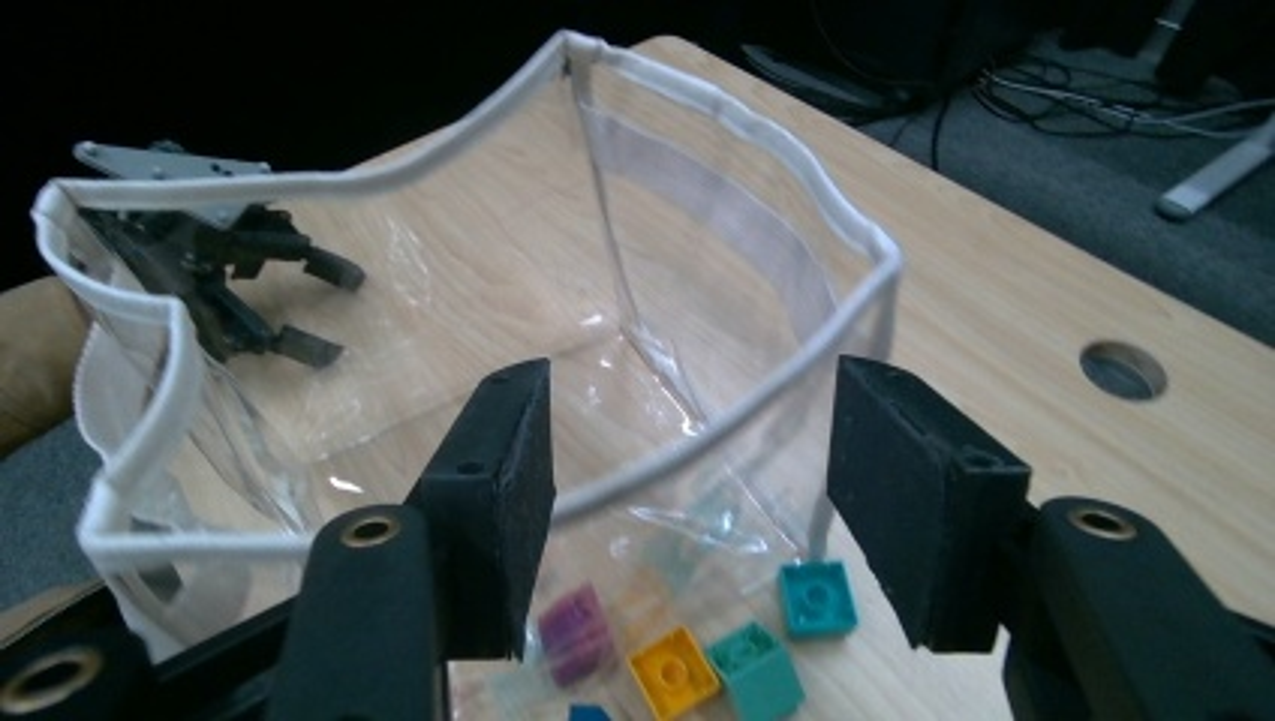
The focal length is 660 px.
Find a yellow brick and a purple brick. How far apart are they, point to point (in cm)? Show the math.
Yellow brick: at (675, 671), depth ≈ 29.8 cm
Purple brick: at (575, 632), depth ≈ 29.7 cm
Difference across the image ≈ 4.9 cm
Depth difference = 29.8 - 29.7 = 0.1 cm
Distance = sqrt(difference across the image^2 + depth difference^2) = sqrt(4.9^2 + 0.1^2) = 4.9 cm
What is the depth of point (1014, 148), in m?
1.613
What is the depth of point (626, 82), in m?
0.296
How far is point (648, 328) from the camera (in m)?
0.449
